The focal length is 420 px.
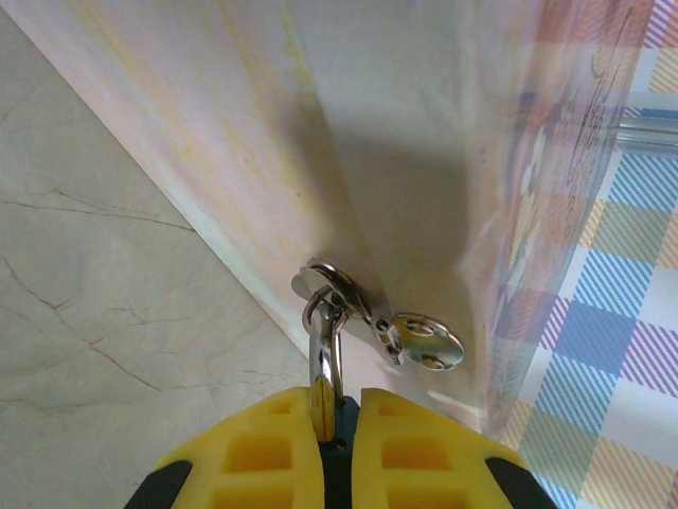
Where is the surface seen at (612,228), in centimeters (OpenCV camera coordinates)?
(44.5, -4.4, 65.5)

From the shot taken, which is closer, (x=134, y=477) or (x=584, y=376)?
(x=134, y=477)

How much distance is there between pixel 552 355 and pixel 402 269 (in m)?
0.670

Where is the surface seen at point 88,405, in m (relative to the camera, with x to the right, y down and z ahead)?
(-0.064, 0.039, 0.109)

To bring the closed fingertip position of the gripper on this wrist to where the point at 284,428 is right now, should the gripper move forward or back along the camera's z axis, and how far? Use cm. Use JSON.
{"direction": "back", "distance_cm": 2.1}

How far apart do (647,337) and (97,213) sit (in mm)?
718

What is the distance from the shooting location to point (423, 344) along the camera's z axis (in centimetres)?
7.9

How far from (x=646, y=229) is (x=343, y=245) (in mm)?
741

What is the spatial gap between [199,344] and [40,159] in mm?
72

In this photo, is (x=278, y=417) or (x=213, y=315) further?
(x=213, y=315)

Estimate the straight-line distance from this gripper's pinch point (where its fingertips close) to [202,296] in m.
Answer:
0.060

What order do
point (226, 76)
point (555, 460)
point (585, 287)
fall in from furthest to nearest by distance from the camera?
1. point (585, 287)
2. point (555, 460)
3. point (226, 76)

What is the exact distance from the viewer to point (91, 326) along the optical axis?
103 millimetres

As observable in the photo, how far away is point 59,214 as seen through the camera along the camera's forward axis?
0.090 m

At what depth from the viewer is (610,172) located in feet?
2.238

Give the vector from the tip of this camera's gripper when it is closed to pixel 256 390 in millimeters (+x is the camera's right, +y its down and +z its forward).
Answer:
(-31, 19, 74)

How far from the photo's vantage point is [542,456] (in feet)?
1.959

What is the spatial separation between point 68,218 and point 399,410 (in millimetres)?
82

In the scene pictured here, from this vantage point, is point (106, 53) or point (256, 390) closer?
point (106, 53)

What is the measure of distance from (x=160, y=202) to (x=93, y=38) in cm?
4.8

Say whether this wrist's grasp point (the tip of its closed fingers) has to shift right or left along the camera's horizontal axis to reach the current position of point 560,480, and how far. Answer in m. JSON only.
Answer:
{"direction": "right", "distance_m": 0.320}

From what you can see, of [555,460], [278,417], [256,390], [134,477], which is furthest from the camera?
[555,460]

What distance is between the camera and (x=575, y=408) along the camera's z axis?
1.963 feet

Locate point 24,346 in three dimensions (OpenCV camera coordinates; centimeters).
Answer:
(-6.9, 2.0, 9.2)

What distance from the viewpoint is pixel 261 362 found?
164 mm

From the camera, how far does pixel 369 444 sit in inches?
2.62

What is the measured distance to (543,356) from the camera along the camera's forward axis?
0.638m
